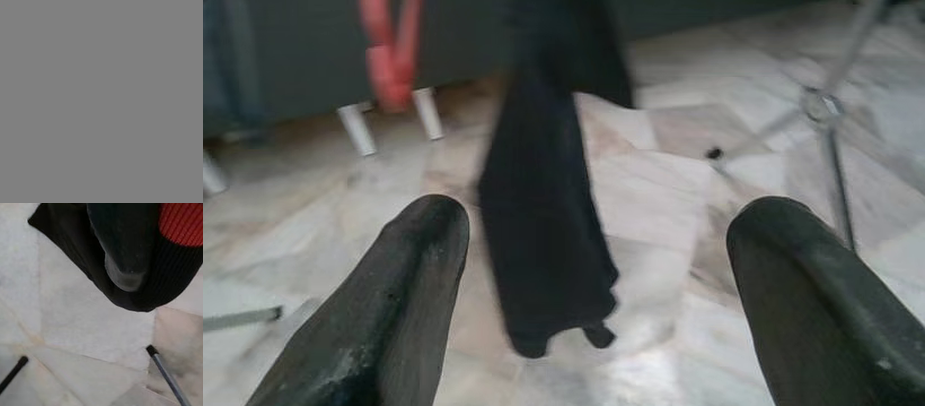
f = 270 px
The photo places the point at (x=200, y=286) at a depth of 69.8 cm.
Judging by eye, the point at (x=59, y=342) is 77.5 cm from the camera.
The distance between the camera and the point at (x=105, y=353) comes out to 78.4 cm.
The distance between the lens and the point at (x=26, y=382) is 83.0 cm.
